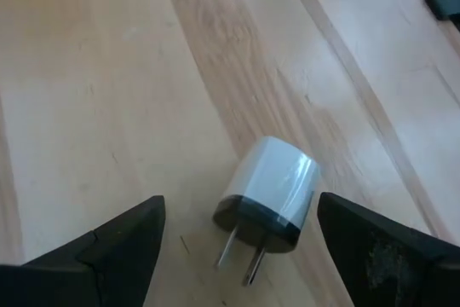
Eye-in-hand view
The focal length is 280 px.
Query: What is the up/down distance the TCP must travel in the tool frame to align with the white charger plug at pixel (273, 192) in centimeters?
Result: Up: 1.1 cm.
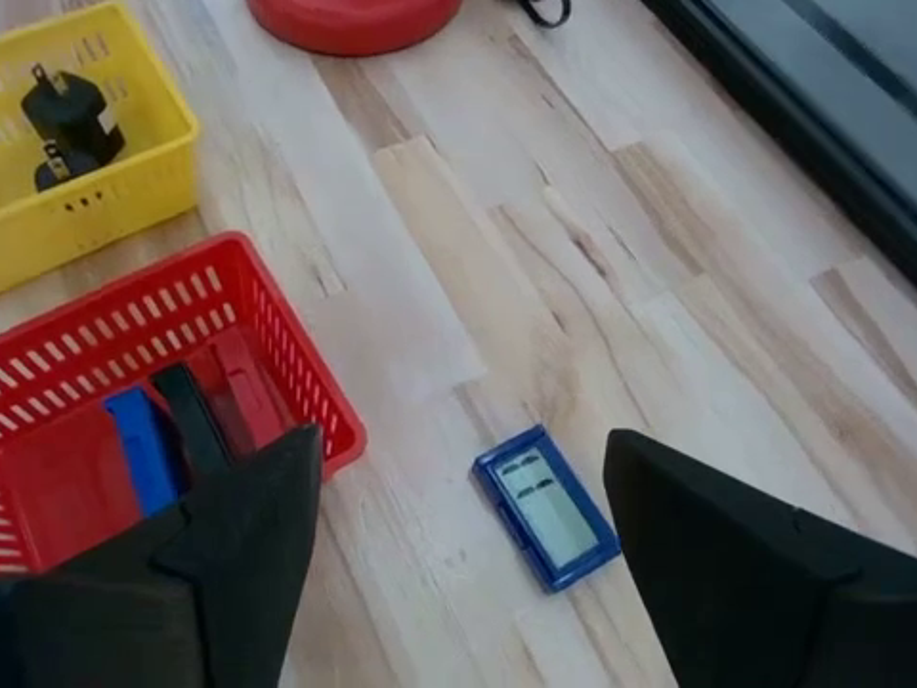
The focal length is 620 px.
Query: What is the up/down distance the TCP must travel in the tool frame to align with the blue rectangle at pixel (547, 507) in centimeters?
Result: Down: 9.8 cm.
